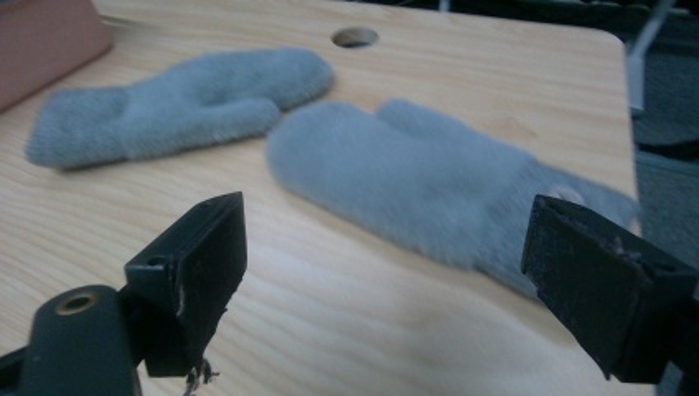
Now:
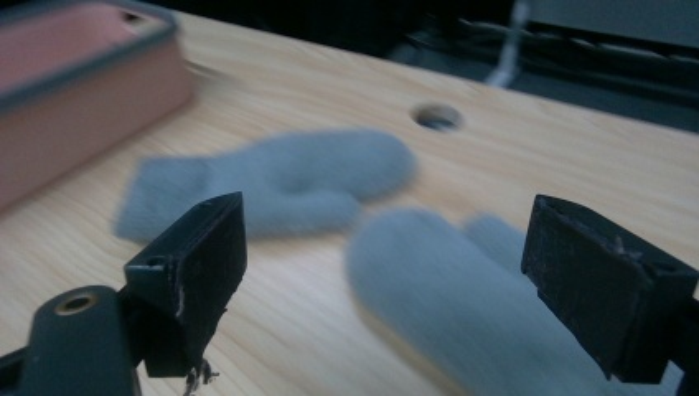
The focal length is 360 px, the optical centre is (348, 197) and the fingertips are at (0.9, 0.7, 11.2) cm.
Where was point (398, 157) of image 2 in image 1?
[314, 67]
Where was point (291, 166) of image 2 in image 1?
[209, 81]
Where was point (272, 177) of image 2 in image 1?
[190, 92]
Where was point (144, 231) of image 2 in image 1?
[62, 154]
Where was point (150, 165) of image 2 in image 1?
[62, 94]
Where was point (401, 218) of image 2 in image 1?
[318, 110]
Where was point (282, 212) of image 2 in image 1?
[203, 121]
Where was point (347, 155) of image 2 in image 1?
[264, 69]
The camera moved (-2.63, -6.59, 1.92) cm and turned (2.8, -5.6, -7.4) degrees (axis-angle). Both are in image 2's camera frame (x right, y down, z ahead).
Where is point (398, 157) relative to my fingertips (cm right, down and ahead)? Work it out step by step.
Match in image 1: (314, 67)
Lens distortion: small
With the camera's turn undone = (314, 67) rotated by (-2.8, 5.6, 7.4) degrees = (365, 86)
Parallax in y = 86 - 157 = -71 px
Pixels from centre = 86 - 197 = -111 px
Depth = (focal length * move down - pixels from centre * move ahead) / parallax = (360 * (-6.59) - (-111) * 1.92) / (-71) = (-2372.4 - (-213.12)) / (-71) = -2159.28 / (-71) = 30.4 cm
Right of the camera = (x - centre x) * depth / focal length = (398 - 348) * 30.4 / 360 = 4.2 cm
Down from the camera = (y - centre y) * depth / focal length = (157 - 197) * 30.4 / 360 = -3.4 cm
Offset = (right, down, depth) - fingertips = (4.2, -3.4, 30.4) - (0.9, 0.7, 11.2) = (3.3, -4.1, 19.2) cm
Would closing now pinch that exact spot? no
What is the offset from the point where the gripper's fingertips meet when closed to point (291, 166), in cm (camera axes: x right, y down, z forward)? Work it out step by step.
Match in image 1: (209, 81)
Lens distortion: small
With the camera's turn undone = (209, 81) rotated by (-2.8, 5.6, 7.4) degrees = (264, 89)
Parallax in y = 89 - 166 = -77 px
Pixels from centre = 89 - 197 = -108 px
Depth = (focal length * move down - pixels from centre * move ahead) / parallax = (360 * (-6.59) - (-108) * 1.92) / (-77) = (-2372.4 - (-207.36)) / (-77) = -2165.04 / (-77) = 28.1 cm
Right of the camera = (x - centre x) * depth / focal length = (291 - 348) * 28.1 / 360 = -4.4 cm
Down from the camera = (y - centre y) * depth / focal length = (166 - 197) * 28.1 / 360 = -2.4 cm
Offset = (right, down, depth) - fingertips = (-4.4, -2.4, 28.1) - (0.9, 0.7, 11.2) = (-5.3, -3.1, 16.9) cm
Would closing now pinch that exact spot? no
